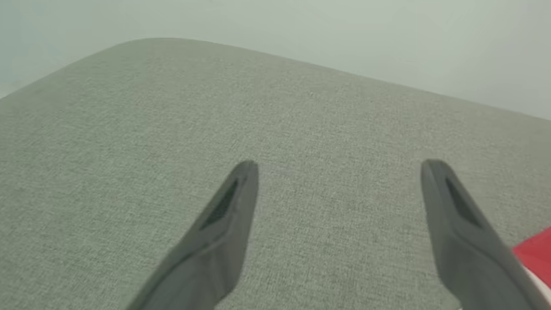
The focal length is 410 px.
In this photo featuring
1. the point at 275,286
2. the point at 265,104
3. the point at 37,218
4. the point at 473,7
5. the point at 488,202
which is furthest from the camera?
the point at 473,7

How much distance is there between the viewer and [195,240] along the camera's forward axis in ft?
0.274

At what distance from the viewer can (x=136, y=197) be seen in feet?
0.840

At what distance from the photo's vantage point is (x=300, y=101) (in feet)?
1.233

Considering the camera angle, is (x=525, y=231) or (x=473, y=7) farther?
(x=473, y=7)

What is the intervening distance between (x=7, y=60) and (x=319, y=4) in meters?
0.594

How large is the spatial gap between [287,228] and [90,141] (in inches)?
6.34

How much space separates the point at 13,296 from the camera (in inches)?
8.03

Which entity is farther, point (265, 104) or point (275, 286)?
point (265, 104)

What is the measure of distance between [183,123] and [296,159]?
0.095m

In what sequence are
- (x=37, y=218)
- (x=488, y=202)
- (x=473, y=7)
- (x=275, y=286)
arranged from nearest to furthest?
(x=275, y=286) < (x=37, y=218) < (x=488, y=202) < (x=473, y=7)

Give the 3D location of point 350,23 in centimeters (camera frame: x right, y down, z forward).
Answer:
(11.6, -20.1, 60.5)

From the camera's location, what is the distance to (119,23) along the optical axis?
711 mm

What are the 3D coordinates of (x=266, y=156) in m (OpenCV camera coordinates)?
(-0.005, 0.001, 0.296)

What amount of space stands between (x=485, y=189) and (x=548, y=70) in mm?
402

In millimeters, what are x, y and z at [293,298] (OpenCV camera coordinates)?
(10, 74, 206)

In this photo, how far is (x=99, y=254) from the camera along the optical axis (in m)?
0.223

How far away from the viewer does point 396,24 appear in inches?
23.07

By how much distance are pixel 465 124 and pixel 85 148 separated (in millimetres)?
324

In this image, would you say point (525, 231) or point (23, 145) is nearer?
point (525, 231)

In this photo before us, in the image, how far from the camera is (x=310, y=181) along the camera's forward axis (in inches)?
10.85

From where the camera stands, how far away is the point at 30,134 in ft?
1.027

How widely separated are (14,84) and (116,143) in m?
0.659
